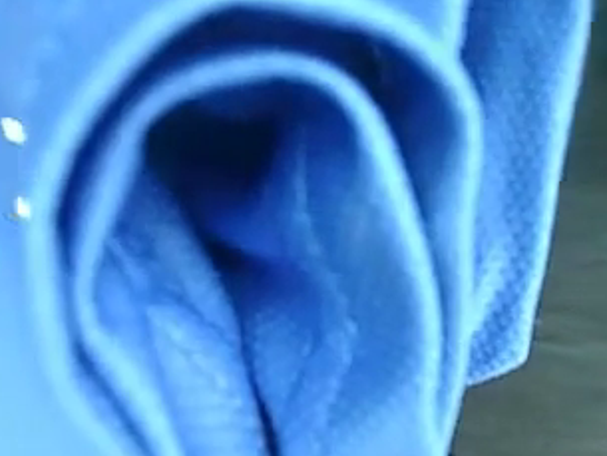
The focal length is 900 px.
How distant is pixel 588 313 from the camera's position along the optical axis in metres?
0.20

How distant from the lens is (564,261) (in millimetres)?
199

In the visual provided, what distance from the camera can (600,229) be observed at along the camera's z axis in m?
0.20

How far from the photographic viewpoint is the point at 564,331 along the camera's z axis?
20.4cm

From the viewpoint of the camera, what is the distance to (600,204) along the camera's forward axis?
0.638ft

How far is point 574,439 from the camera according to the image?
0.21 metres

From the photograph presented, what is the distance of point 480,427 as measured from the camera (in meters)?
0.21

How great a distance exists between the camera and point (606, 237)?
0.20 meters
